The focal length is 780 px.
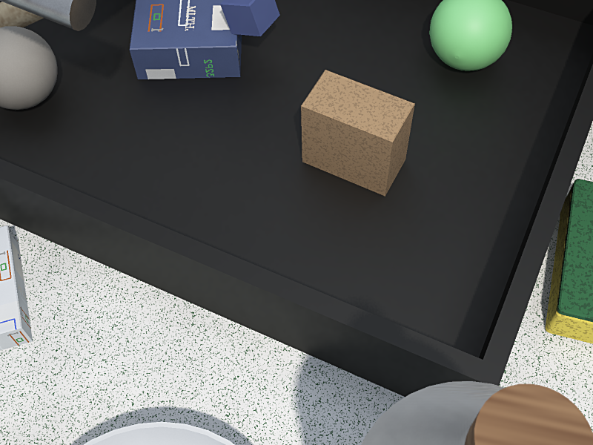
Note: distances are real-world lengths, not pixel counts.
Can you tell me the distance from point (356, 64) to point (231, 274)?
0.27 meters

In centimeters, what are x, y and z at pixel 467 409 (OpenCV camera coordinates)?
(5.2, 5.7, 23.6)

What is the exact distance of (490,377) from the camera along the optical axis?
0.45 metres

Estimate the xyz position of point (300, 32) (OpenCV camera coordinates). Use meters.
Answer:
(0.004, -0.170, 0.693)

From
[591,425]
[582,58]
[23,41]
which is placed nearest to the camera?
[591,425]

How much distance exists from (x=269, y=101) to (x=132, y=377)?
0.26 metres

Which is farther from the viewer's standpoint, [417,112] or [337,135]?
[417,112]

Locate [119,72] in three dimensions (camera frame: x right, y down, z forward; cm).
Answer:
(-15.3, -13.0, 67.3)

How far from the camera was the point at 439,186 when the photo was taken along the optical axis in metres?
0.60

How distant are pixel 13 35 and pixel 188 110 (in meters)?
0.15

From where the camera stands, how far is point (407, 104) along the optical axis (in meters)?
0.56

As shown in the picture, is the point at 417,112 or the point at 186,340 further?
the point at 417,112

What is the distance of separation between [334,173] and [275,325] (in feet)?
0.48

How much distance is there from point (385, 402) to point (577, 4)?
0.40 metres

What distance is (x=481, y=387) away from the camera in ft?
0.89

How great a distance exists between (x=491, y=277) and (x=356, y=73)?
0.22 m

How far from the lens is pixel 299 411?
51.7 cm

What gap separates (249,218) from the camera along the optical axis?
0.59 metres

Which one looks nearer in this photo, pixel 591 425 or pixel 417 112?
pixel 591 425

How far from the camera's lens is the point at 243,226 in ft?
1.93

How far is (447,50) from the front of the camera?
63.0cm

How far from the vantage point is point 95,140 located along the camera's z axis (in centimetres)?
63.5

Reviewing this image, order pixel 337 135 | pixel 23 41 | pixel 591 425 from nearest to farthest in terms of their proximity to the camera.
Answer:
1. pixel 591 425
2. pixel 337 135
3. pixel 23 41
